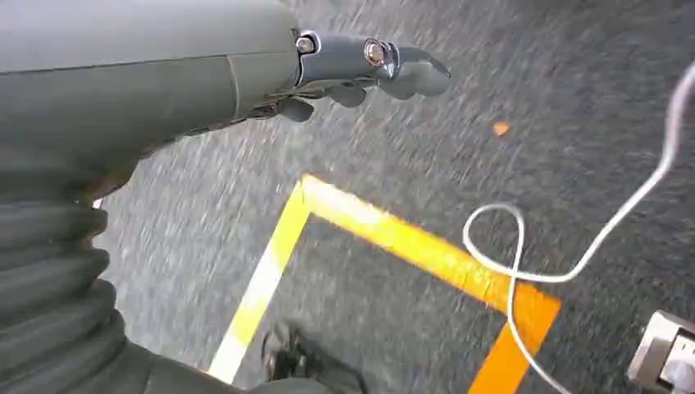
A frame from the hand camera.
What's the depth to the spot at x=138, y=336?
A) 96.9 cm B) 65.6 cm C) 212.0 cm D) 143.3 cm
A
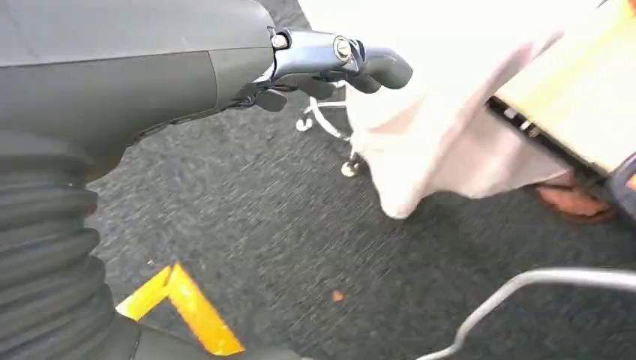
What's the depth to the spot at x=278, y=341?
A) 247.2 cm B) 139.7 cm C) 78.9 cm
C
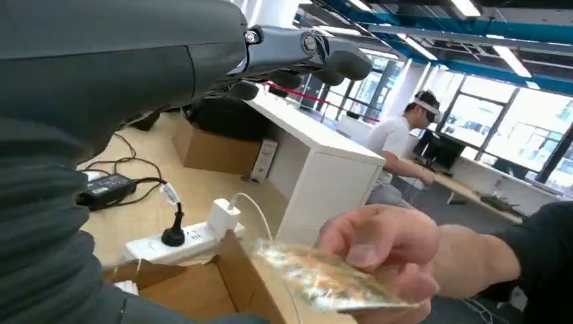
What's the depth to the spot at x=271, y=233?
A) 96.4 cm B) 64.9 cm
B
